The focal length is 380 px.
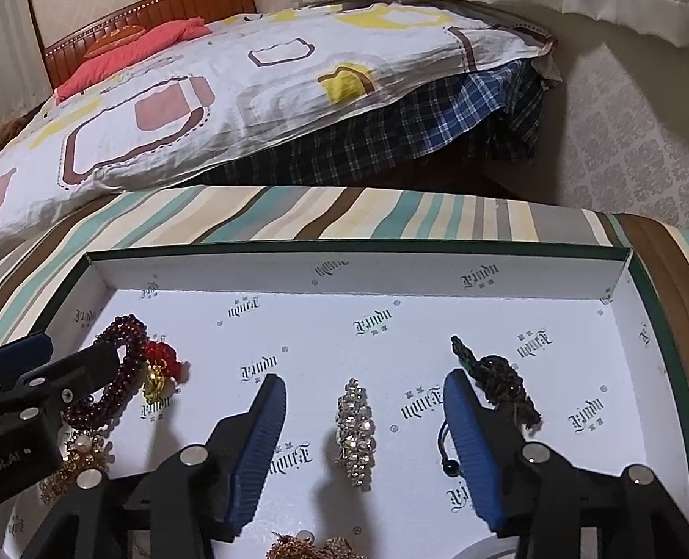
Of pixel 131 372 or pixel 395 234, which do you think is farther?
pixel 395 234

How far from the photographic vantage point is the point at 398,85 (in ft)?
1.729

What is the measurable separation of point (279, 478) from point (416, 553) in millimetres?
60

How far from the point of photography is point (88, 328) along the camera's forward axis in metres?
0.211

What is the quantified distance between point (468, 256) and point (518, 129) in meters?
0.716

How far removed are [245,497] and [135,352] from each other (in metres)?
0.144

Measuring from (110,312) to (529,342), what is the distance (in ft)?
0.824

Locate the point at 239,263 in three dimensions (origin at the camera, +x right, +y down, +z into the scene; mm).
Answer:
(-56, -8, 193)

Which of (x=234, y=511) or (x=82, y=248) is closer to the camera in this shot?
(x=234, y=511)

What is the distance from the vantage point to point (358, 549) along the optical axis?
107mm

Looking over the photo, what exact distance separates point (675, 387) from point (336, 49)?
643mm

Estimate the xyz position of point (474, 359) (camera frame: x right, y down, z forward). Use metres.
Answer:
(0.054, 0.033, 0.146)

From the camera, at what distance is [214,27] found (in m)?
1.652

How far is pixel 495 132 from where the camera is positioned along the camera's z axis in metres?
0.774

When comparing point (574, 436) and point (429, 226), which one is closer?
point (574, 436)

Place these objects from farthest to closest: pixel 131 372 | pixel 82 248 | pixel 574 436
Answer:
pixel 82 248 > pixel 131 372 > pixel 574 436

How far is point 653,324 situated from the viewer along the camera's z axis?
0.382 ft

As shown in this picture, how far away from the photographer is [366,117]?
0.561 metres

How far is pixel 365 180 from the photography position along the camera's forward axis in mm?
638

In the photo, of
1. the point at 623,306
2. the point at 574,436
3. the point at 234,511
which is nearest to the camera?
the point at 234,511

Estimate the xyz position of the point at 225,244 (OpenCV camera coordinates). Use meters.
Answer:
(-0.064, -0.019, 0.193)

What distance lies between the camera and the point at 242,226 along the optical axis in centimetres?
27.6

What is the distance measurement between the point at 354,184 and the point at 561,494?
0.610m
